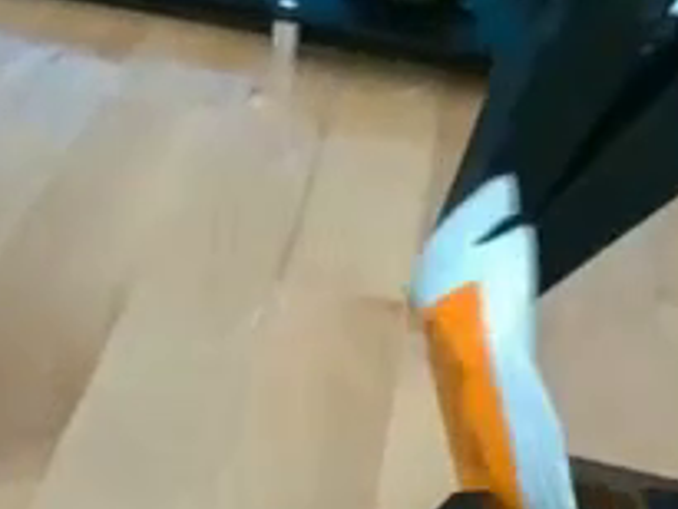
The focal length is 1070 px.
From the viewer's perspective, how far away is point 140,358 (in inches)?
13.76

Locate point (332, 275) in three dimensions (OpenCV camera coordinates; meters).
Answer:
(-0.001, 0.008, 0.394)

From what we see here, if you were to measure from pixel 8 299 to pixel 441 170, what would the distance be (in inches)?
7.22

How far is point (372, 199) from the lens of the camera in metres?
0.434

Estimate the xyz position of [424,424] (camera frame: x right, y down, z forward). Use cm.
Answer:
(2.8, 5.4, 33.6)

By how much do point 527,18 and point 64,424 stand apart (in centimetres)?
22.5

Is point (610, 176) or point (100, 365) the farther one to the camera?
point (100, 365)

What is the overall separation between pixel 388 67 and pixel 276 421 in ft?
0.799

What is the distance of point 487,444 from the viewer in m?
0.110

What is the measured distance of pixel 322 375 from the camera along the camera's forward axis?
351mm

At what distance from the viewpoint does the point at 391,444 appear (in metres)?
0.328

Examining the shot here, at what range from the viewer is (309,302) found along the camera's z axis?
38.0 centimetres

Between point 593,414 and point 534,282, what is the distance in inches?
9.19

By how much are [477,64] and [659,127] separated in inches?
15.49

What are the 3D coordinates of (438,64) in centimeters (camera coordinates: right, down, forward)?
(4.9, -9.0, 52.1)

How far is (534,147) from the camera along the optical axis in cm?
13.0

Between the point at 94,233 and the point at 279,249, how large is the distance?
6.6cm

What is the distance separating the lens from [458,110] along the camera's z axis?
502 millimetres

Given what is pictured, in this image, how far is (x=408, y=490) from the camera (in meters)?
0.313
